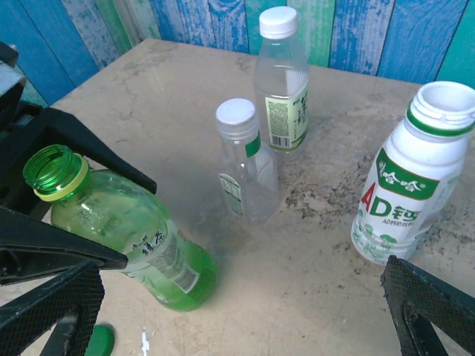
<question>Swiping the white labelled bottle at (418, 165) toward the gripper: right or left, from the camera's view?
A. left
B. right</question>
<answer>A.</answer>
<question>If the green bottle at (101, 207) were mistakenly moved to exactly where the white labelled bottle at (418, 165) is, would it shift to the left or right?
A. left
B. right</question>
<answer>B.</answer>
<question>In the camera image, the white cap at (277, 21) is present on which side of the green bottle at (101, 207): left or right?
A. right
B. left</question>
<answer>A.</answer>
